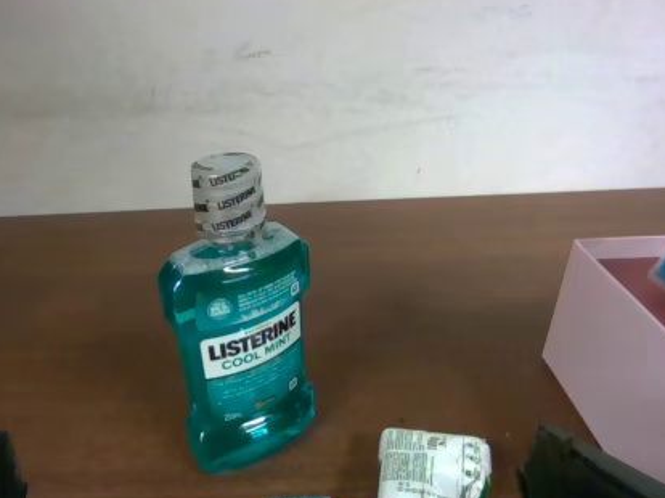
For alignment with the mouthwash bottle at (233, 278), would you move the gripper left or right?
Left!
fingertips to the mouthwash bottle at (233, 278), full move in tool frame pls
Left 0.7 inches, down 1.4 inches, forward 5.6 inches
